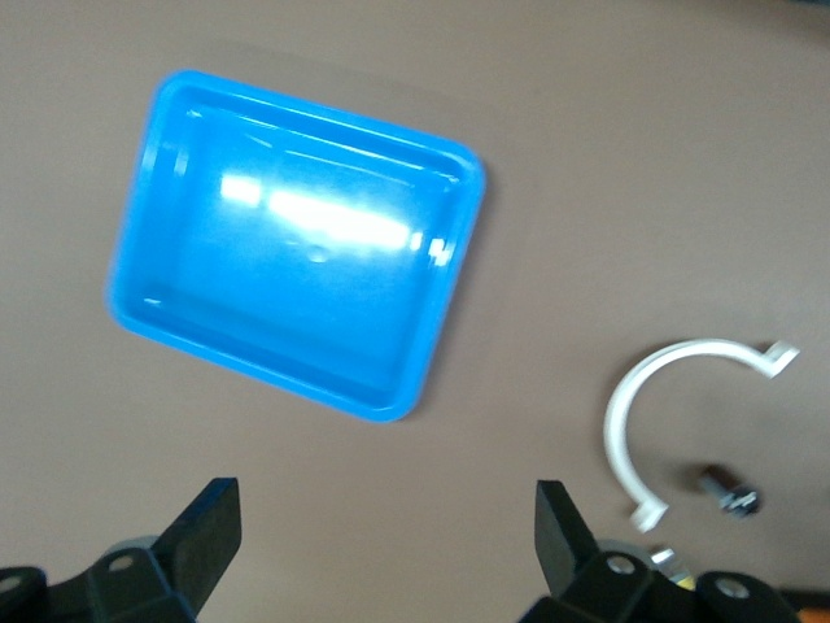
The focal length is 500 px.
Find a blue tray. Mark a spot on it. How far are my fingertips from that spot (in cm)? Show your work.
Where the fingertips would meet: pixel (387, 507), depth ~ 16.4 cm
Blue tray: pixel (295, 236), depth ~ 49.7 cm
Ahead = object depth - fingertip depth = 49.7 - 16.4 = 33.3 cm
Right of the fingertips ~ -11.2 cm
Down from the fingertips ~ -14.2 cm
Total distance = sqrt(ahead**2 + right**2 + down**2) = sqrt(33.3**2 + (-11.2)**2 + (-14.2)**2) = 37.9 cm
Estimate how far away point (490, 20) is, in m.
0.455
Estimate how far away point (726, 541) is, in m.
0.454
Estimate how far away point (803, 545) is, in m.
0.444
